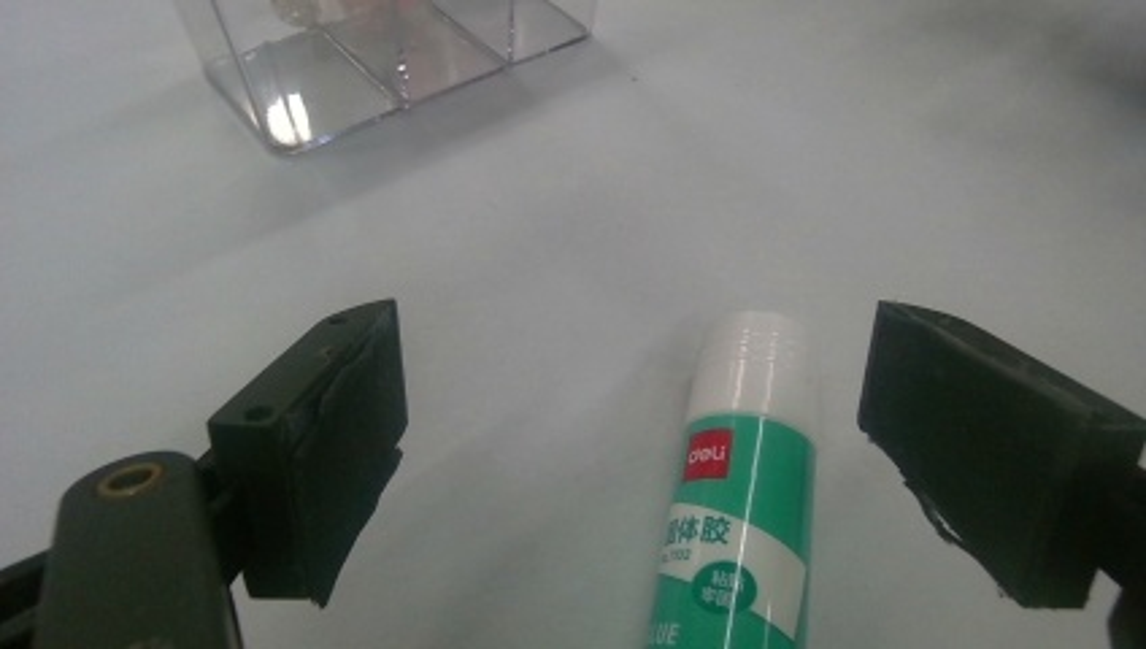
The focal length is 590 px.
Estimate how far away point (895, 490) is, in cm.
12.8
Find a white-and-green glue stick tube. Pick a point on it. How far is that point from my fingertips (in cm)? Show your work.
Where the fingertips would meet: at (625, 335), depth ≈ 11.2 cm
White-and-green glue stick tube: at (739, 534), depth ≈ 9.7 cm
Ahead = object depth - fingertip depth = 9.7 - 11.2 = -1.5 cm
Right of the fingertips ≈ 1.8 cm
Down from the fingertips ≈ 3.3 cm
Total distance = sqrt(ahead^2 + right^2 + down^2) = sqrt((-1.5)^2 + 1.8^2 + 3.3^2) = 4.0 cm
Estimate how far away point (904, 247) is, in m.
0.174
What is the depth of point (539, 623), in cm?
10.7
